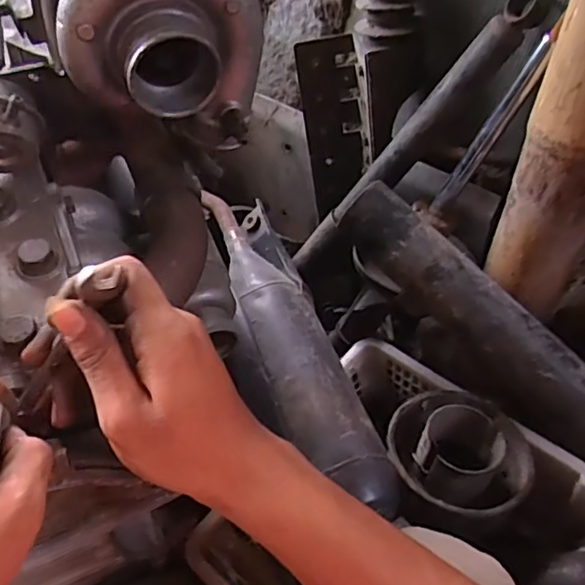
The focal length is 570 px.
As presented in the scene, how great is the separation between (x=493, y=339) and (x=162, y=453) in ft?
1.38

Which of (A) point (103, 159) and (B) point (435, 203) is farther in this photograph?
(B) point (435, 203)

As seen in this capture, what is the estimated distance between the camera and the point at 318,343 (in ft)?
2.12

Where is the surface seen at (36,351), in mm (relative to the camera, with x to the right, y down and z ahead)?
(-130, 30, 294)

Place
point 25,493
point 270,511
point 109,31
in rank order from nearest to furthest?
point 25,493
point 270,511
point 109,31

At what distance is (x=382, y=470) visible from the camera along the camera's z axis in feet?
1.80

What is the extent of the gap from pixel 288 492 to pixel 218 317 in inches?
8.58

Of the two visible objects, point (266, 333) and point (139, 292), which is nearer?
point (139, 292)

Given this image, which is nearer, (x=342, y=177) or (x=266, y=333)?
(x=266, y=333)

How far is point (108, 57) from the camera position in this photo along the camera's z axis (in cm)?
36.8

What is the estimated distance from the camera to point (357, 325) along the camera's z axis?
2.848 ft

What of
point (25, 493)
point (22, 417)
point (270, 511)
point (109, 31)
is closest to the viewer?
point (25, 493)

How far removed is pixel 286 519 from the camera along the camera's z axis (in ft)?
0.93

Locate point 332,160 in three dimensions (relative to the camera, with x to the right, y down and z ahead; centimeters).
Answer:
(5.5, -18.3, 79.8)

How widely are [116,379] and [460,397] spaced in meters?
0.46

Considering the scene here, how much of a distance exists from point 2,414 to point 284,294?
426mm

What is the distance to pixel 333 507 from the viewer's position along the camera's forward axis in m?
0.29

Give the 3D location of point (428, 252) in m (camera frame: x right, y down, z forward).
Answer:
(0.146, -0.043, 0.615)

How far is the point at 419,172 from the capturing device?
0.81 m

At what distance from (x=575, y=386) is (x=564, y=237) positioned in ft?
0.50

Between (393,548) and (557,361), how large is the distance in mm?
380

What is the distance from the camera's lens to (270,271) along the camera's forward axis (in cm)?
72.5

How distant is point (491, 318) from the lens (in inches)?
23.32
